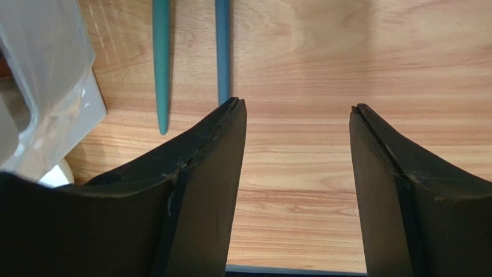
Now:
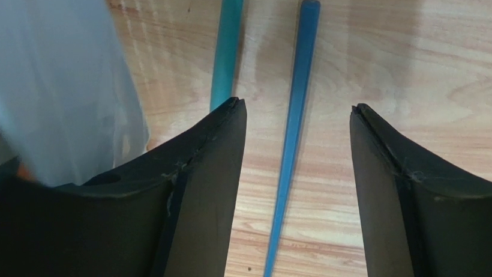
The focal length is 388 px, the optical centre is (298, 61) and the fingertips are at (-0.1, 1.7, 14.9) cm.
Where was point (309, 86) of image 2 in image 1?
[232, 27]
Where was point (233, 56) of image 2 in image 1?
[167, 10]
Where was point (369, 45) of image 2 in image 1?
out of view
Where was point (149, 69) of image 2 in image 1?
[103, 28]
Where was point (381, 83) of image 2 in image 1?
[287, 18]
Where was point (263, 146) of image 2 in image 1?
[201, 91]
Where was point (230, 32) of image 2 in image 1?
out of view
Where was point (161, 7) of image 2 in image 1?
out of view
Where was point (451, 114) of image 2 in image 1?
[348, 40]
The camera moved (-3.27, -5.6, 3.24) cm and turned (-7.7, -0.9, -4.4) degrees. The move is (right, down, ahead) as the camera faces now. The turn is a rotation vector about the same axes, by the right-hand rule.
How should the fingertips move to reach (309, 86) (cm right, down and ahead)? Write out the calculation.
Match in image 1: (232, 27)
Lens distortion: small
Without the rotation = (232, 27) rotated by (7.7, 0.9, 4.4) degrees = (242, -31)
Parallax in y = -31 - 86 = -117 px
Pixels from centre = -31 - 61 = -92 px
Depth = (focal length * move down - pixels from centre * move ahead) / parallax = (388 * (-5.6) - (-92) * 3.24) / (-117) = (-2172.8 - (-298.08)) / (-117) = -1874.72 / (-117) = 16.0 cm
Right of the camera = (x - centre x) * depth / focal length = (309 - 298) * 16.0 / 388 = 0.5 cm
Down from the camera = (y - centre y) * depth / focal length = (86 - 61) * 16.0 / 388 = 1.0 cm
From the fingertips = (right, down, depth) - fingertips = (0.5, 1.0, 16.0) - (-0.1, 1.7, 14.9) = (0.6, -0.7, 1.1) cm
Between the fingers? maybe
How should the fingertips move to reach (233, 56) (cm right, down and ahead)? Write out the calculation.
Match in image 1: (167, 10)
Lens distortion: small
Without the rotation = (167, 10) rotated by (7.7, 0.9, 4.4) degrees = (176, -54)
Parallax in y = -54 - 56 = -110 px
Pixels from centre = -54 - 61 = -115 px
Depth = (focal length * move down - pixels from centre * move ahead) / parallax = (388 * (-5.6) - (-115) * 3.24) / (-110) = (-2172.8 - (-372.6)) / (-110) = -1800.2 / (-110) = 16.4 cm
Right of the camera = (x - centre x) * depth / focal length = (233 - 298) * 16.4 / 388 = -2.7 cm
Down from the camera = (y - centre y) * depth / focal length = (56 - 61) * 16.4 / 388 = -0.2 cm
From the fingertips = (right, down, depth) - fingertips = (-2.7, -0.2, 16.4) - (-0.1, 1.7, 14.9) = (-2.6, -1.9, 1.5) cm
Between the fingers? no
